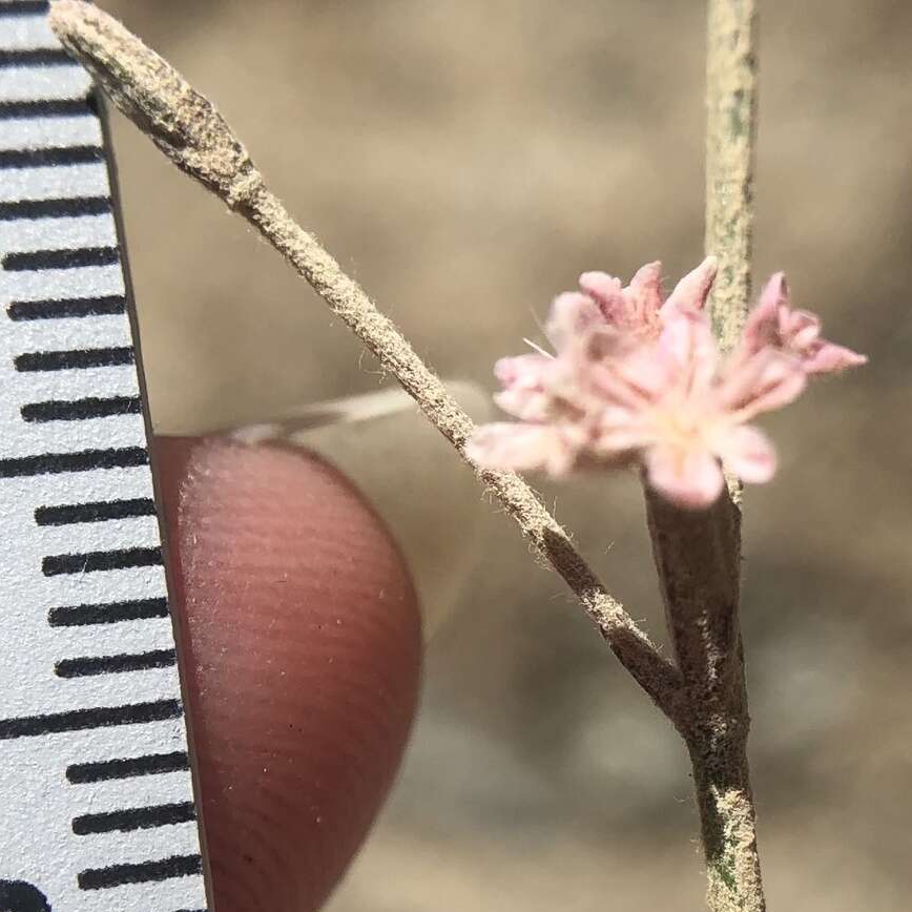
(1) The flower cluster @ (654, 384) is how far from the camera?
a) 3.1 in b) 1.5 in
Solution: b) 1.5 in
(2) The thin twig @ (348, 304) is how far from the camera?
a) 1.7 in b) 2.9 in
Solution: a) 1.7 in
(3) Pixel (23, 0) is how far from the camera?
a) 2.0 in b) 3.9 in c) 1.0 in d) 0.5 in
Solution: a) 2.0 in
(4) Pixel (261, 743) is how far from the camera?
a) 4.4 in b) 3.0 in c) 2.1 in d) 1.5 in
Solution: c) 2.1 in
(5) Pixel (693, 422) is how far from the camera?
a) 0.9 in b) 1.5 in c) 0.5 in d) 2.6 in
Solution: b) 1.5 in
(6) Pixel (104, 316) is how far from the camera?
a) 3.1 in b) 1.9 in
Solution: b) 1.9 in
